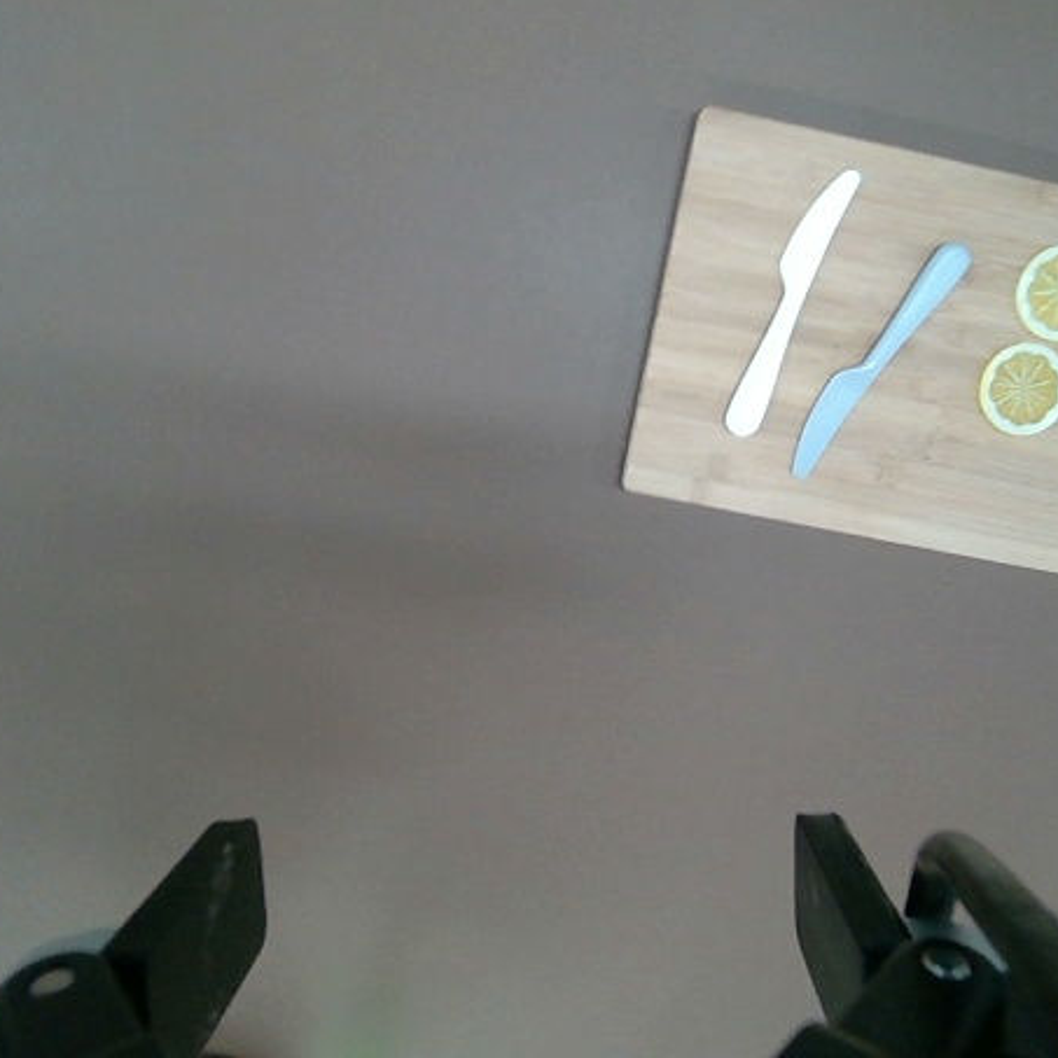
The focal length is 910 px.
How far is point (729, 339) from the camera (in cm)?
56.6
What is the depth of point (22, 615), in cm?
59.9
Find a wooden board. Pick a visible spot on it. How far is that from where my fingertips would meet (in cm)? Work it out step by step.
Where the fingertips would meet: at (527, 830), depth ≈ 16.4 cm
Wooden board: at (916, 472), depth ≈ 58.6 cm
Forward = object depth - fingertip depth = 58.6 - 16.4 = 42.2 cm
Right of the fingertips ≈ 22.4 cm
Down from the fingertips ≈ -7.8 cm
Total distance = sqrt(forward^2 + right^2 + down^2) = sqrt(42.2^2 + 22.4^2 + (-7.8)^2) = 48.4 cm
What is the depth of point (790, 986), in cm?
66.4
